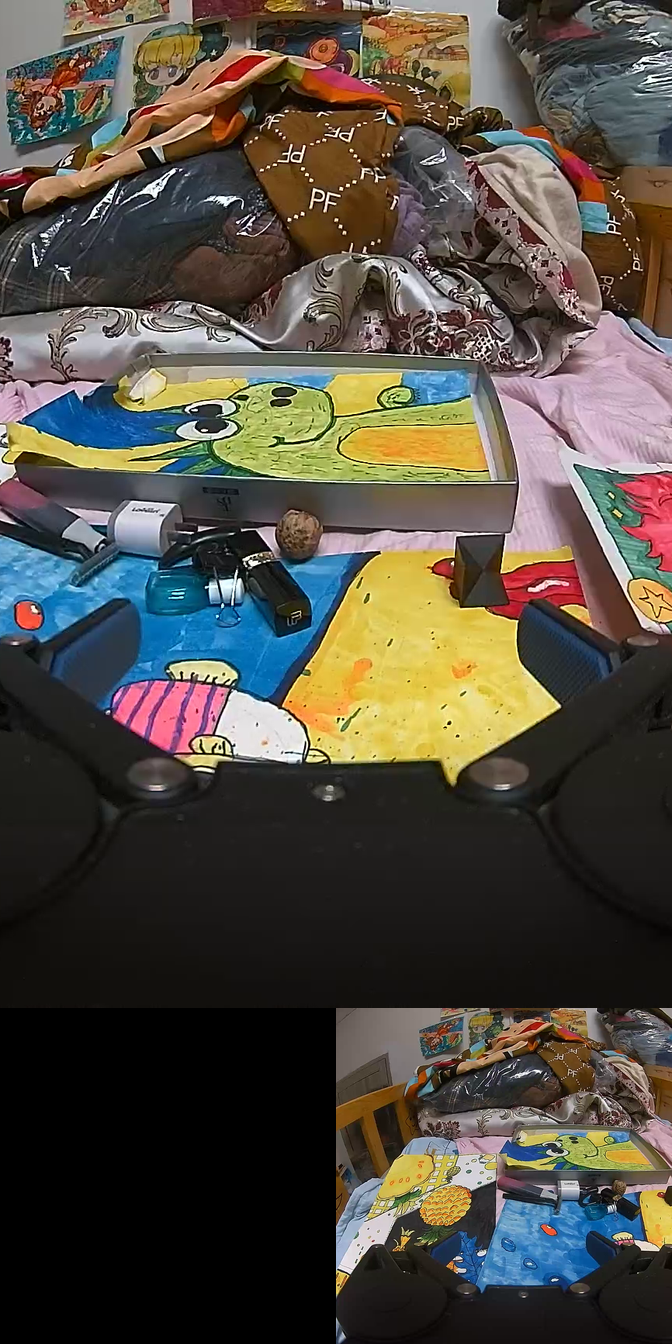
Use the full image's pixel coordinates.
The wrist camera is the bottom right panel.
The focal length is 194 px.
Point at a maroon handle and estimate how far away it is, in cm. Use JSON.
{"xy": [521, 1190], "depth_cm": 34.0}
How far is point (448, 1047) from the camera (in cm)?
106.2
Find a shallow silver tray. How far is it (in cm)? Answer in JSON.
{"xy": [588, 1176], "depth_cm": 35.4}
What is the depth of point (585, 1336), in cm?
3.8
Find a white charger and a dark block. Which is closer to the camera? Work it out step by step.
White charger: pixel (569, 1188), depth ~ 33.4 cm
Dark block: pixel (670, 1195), depth ~ 28.9 cm
Comparison: 28.9 < 33.4
Closer to the camera: dark block
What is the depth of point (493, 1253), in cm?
24.3
